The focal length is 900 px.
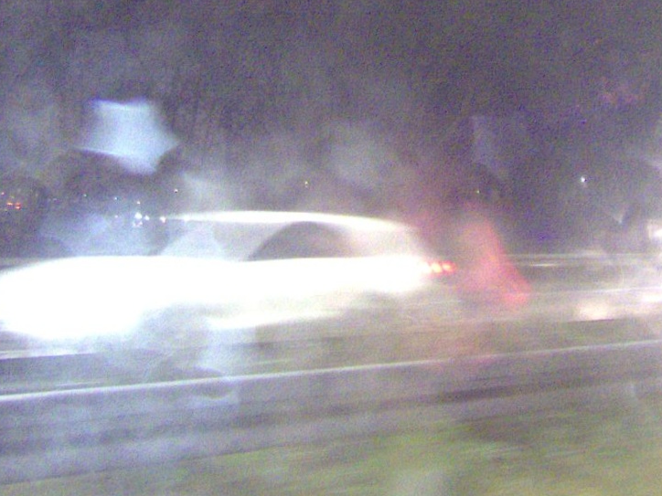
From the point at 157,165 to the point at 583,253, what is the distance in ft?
33.6

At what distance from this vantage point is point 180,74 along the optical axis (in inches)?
1546

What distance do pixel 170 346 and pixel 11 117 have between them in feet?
47.8

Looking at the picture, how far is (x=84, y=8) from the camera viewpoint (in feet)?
108

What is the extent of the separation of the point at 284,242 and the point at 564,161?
30.5 m

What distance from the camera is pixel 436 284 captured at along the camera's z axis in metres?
9.37

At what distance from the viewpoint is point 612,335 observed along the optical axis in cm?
513

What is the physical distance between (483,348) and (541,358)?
39cm

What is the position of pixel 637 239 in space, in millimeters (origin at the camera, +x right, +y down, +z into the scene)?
(8878, -255, 26624)

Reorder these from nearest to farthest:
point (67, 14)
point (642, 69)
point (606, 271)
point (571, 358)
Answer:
point (571, 358), point (606, 271), point (642, 69), point (67, 14)

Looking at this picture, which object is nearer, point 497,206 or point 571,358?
point 571,358

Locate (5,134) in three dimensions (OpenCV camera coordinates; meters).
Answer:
(-6.83, -2.29, 18.48)

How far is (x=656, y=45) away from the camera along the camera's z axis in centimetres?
3297

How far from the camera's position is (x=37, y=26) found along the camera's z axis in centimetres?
3384

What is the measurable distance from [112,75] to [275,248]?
31024 mm

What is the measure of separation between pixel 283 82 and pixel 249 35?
81.8ft

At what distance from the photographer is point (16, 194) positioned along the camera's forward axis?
17.1 metres

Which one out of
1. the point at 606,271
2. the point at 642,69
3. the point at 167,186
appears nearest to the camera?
the point at 167,186

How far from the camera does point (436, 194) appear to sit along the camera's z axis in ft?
74.1

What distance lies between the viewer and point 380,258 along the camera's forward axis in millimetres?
8968

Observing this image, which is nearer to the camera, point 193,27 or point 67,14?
point 193,27

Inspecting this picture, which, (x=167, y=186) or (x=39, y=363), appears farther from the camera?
(x=167, y=186)

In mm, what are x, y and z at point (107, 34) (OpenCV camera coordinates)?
(-8823, -8114, 34824)
